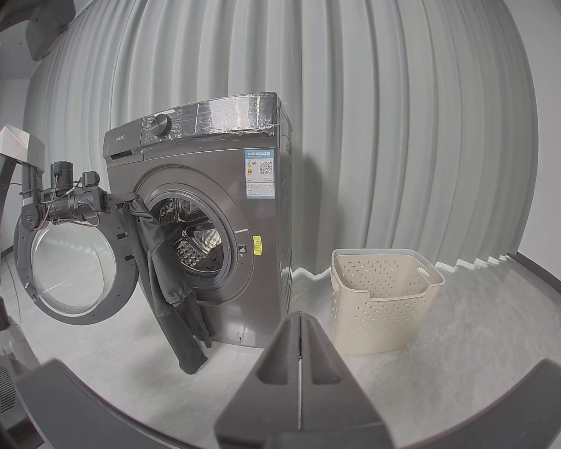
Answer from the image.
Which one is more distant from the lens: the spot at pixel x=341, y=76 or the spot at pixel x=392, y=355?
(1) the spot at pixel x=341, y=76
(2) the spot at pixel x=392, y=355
1
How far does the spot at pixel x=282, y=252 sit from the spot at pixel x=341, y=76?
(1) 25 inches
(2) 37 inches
2
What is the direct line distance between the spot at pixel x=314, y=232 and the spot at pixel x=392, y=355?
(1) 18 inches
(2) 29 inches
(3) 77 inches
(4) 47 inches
2
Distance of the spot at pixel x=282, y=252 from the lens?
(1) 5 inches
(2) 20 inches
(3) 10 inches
2
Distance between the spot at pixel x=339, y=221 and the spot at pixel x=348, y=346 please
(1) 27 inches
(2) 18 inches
1
